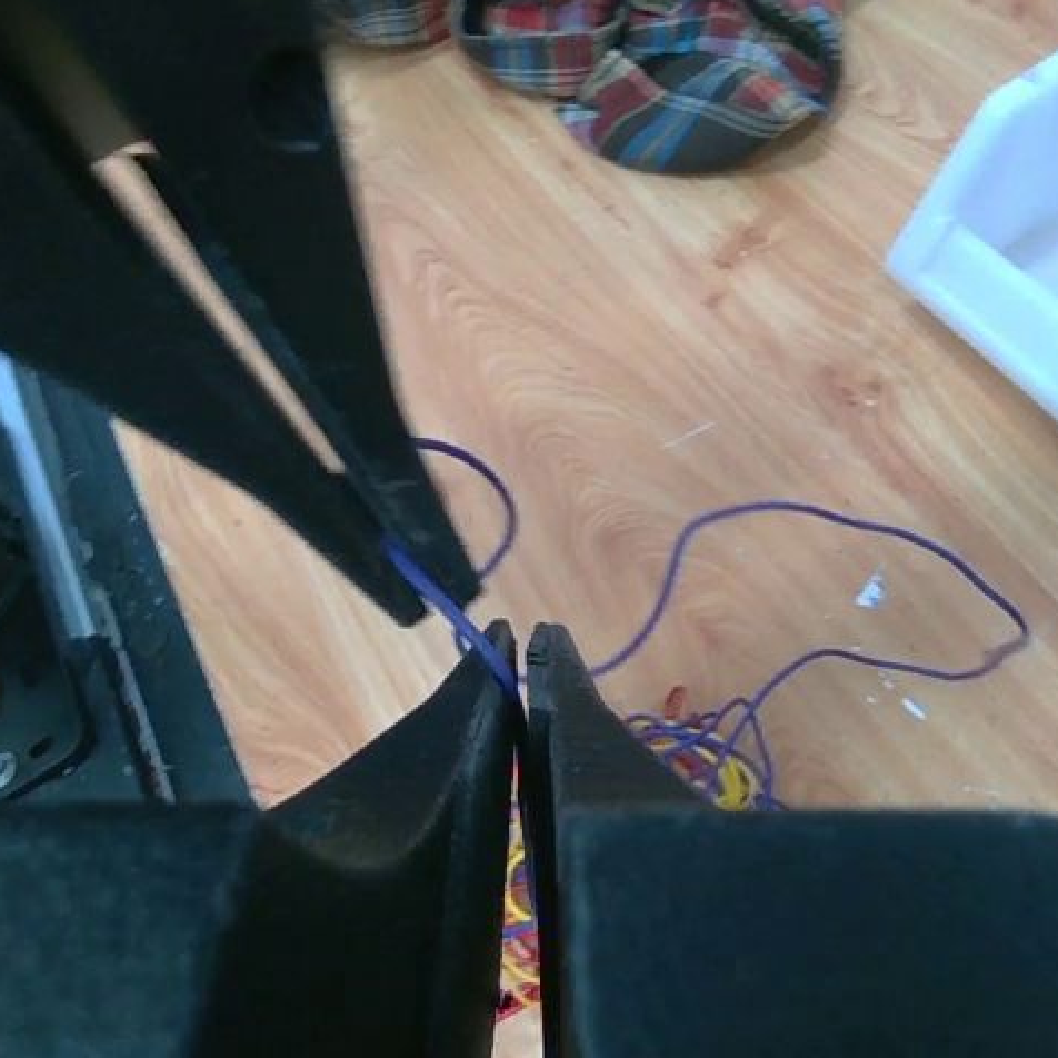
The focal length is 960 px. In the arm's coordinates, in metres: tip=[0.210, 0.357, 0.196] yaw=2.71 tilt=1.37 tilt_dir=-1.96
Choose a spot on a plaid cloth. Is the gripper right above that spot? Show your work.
Plaid cloth: pixel (683, 76)
Where the gripper would land: (673, 854)
Offset right in the image ≈ 0.025 m
Offset up in the image ≈ 0.337 m
Image right, in the arm's axes = (cos(yaw), sin(yaw)) = (cos(2.71), sin(2.71)) = (-0.908, 0.418)
Image up, in the arm's axes = (-sin(yaw), cos(yaw)) = (-0.418, -0.908)
Move = offset right * image right + offset up * image up = 0.025 * (-0.908, 0.418) + 0.337 * (-0.418, -0.908) = (-0.164, -0.296) m
Target = tip + move = (0.210, 0.357) + (-0.164, -0.296) = (0.046, 0.061) m
Distance to move = sqrt((-0.164)^2 + (-0.296)^2) = 0.338 m
Lined up (within 0.02 m)? 0.338 >= 0.02, so no
